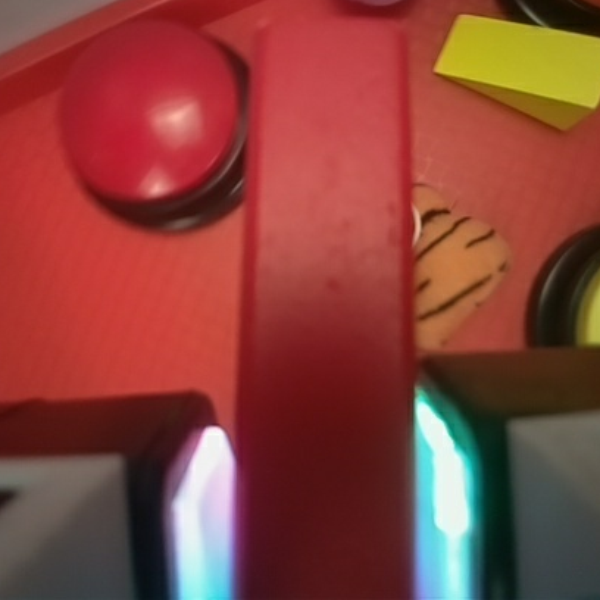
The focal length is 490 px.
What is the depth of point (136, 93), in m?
0.178
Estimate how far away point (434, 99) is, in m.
0.205
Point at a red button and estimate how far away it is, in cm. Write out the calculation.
Pixel: (149, 106)
Edge pixels: (150, 22), (150, 199)
Span in pixels = 199 - 22 = 177 px
True span ~ 7.0 cm
Depth = focal length * true span / span in pixels = 490 * 7.0 / 177 = 19.4 cm
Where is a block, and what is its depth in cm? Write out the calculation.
Pixel: (550, 74)
Edge pixels: (509, 105), (539, 26)
Span in pixels = sqrt((539 - 509)**2 + (105 - 26)**2) = 85 px
True span ~ 3.1 cm
Depth = focal length * true span / span in pixels = 490 * 3.1 / 85 = 17.9 cm
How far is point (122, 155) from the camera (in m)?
0.179
